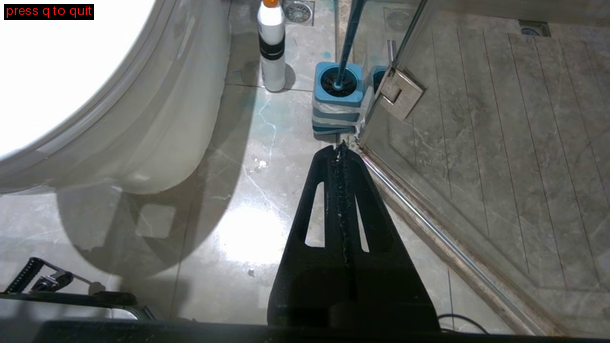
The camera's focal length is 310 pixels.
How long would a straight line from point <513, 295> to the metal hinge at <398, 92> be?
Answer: I'd say 48.6 cm.
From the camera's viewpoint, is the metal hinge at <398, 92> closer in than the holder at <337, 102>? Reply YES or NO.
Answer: YES
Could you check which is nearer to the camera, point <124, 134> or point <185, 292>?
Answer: Point <124, 134> is closest.
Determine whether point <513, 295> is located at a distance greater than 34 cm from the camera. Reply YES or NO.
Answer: YES
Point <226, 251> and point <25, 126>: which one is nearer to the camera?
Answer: Point <25, 126> is the nearer one.
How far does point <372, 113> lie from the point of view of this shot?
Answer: About 58.8 cm from the camera.
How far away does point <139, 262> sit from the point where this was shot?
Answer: That's 66.4 cm.
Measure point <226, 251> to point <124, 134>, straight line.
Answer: Roughly 36.4 cm.
